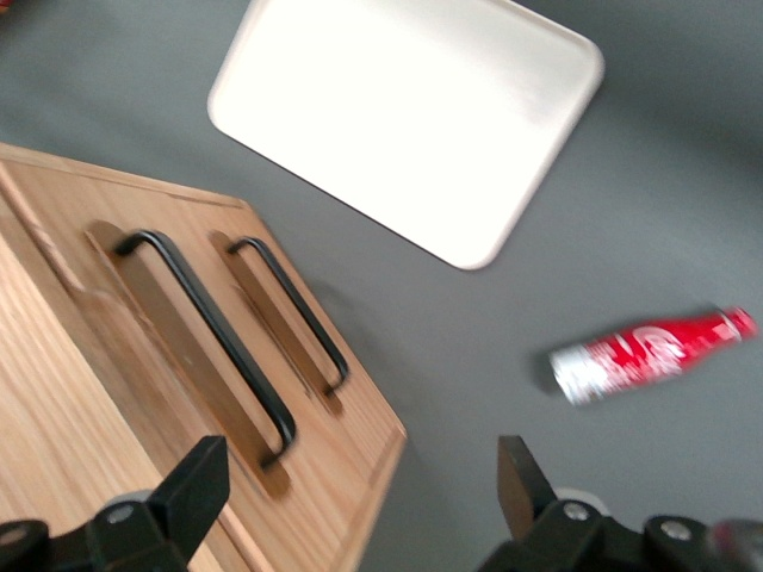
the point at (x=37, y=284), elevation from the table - 0.343 meters
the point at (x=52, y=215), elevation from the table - 0.308 meters
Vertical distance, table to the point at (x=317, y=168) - 0.000 meters
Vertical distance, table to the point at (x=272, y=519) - 0.295 meters
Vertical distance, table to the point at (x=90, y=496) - 0.350 meters
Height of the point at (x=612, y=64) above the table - 0.000 meters
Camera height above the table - 0.522 meters
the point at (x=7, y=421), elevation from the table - 0.348 meters
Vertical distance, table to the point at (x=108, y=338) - 0.324 meters
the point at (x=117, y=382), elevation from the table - 0.335 meters
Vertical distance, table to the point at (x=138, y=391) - 0.328 meters
